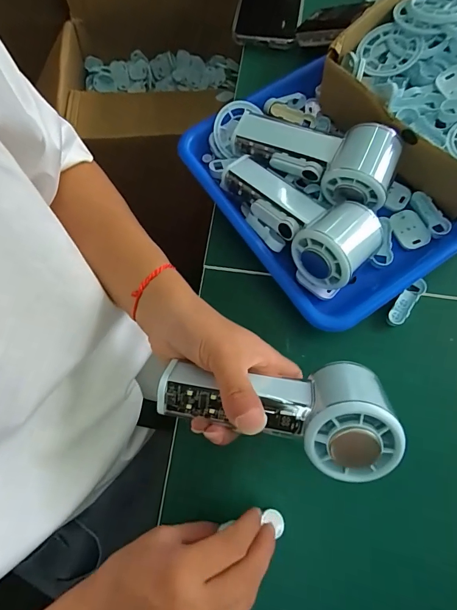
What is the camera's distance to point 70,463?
27.2 centimetres

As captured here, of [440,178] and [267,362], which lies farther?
[440,178]

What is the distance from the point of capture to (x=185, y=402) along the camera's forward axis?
9.74 inches

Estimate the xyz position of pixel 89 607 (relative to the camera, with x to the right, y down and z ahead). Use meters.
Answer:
(-0.083, 0.180, 0.218)

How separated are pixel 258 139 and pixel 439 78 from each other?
0.538ft

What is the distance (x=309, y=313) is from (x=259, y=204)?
11.1cm

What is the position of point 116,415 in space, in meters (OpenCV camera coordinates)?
(-0.094, 0.093, 0.306)

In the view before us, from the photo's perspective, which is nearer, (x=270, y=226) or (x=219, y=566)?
(x=219, y=566)

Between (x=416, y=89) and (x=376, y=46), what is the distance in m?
0.066

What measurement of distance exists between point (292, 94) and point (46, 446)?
40.2 cm

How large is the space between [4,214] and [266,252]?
0.201 meters

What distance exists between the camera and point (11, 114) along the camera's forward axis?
226 millimetres

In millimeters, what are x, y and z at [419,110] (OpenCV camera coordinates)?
(166, -169, 318)

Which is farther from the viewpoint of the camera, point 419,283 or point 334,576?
point 334,576

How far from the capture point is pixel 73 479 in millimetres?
272

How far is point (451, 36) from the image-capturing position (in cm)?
32.3

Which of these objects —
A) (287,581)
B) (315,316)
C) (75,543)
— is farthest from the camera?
(287,581)

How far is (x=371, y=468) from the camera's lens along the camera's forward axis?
224mm

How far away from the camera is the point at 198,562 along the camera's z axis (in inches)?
8.68

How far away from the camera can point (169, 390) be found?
0.245 meters

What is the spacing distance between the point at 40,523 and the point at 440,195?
41.7 centimetres

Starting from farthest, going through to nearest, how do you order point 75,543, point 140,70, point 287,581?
point 140,70
point 287,581
point 75,543

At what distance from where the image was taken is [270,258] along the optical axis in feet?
1.069
